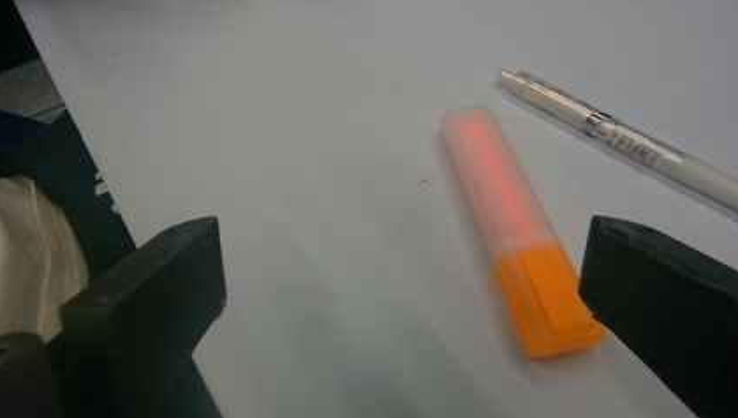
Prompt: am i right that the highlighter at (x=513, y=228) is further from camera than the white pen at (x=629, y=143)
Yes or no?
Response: No.

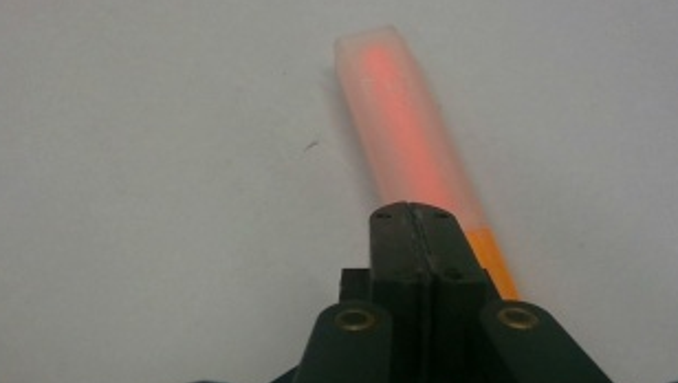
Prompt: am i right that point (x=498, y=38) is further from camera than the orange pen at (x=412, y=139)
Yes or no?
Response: Yes.

